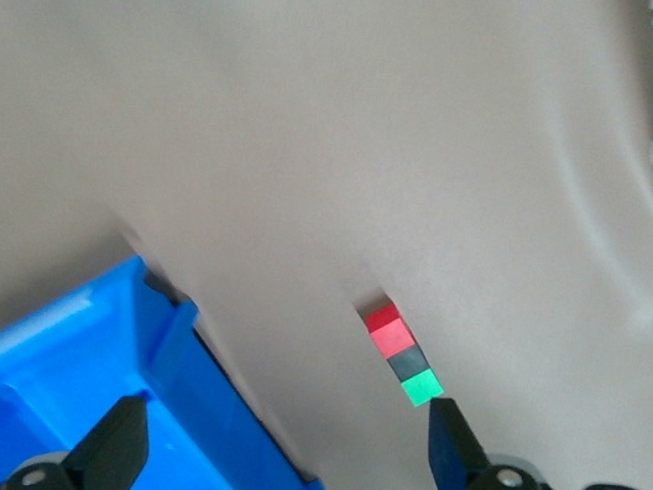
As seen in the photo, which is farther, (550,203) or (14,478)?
(550,203)

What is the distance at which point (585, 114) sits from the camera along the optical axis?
0.441 metres

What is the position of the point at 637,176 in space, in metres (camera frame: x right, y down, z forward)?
(0.292, -0.064, 0.451)

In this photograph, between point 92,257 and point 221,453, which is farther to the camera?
point 92,257

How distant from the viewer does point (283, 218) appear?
46.4 centimetres

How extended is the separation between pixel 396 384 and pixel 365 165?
24.3cm

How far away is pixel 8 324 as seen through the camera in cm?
49.0

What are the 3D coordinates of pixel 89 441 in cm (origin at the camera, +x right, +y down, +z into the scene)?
(-6.0, 4.9, 11.9)

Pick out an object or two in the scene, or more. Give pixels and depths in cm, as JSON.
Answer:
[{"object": "bright blue plastic bin", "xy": [194, 439], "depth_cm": 34.1}]

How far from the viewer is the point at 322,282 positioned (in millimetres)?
487

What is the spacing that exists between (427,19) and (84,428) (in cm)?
54.7

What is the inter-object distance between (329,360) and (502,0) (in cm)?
37.9

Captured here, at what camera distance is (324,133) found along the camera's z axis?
440mm

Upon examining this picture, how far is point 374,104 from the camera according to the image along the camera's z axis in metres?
0.433

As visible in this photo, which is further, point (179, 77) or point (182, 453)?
point (182, 453)

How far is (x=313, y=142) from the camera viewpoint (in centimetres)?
44.2

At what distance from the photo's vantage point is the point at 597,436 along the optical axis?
0.549m

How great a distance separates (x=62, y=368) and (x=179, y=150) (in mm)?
269
